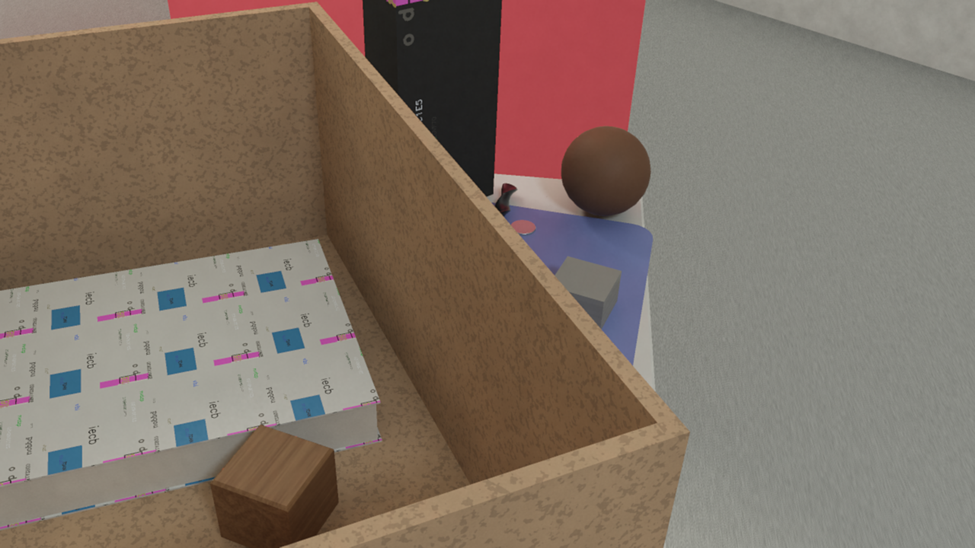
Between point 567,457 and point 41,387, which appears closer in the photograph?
point 567,457

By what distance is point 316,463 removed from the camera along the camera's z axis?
0.433 m

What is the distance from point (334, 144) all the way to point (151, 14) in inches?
99.00

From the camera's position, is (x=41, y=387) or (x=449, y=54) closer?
(x=41, y=387)

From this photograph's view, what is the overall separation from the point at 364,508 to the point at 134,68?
28.9cm

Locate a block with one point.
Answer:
(591,287)

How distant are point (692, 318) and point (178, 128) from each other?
1263 mm

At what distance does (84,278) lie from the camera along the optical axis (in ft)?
1.848

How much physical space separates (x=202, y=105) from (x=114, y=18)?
2484 millimetres

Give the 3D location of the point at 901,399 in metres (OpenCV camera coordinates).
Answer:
(0.686, 0.208, 1.533)

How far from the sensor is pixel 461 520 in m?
0.259

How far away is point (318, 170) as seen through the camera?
0.632m

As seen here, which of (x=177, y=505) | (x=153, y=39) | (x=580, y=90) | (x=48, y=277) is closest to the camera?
(x=177, y=505)

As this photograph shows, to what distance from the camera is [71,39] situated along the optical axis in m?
0.519

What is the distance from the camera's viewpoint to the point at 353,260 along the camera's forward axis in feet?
1.996

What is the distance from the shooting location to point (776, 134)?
2305 millimetres

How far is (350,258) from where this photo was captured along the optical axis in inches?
24.21

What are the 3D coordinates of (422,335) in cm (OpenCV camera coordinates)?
(-3.5, 3.3, 50.0)
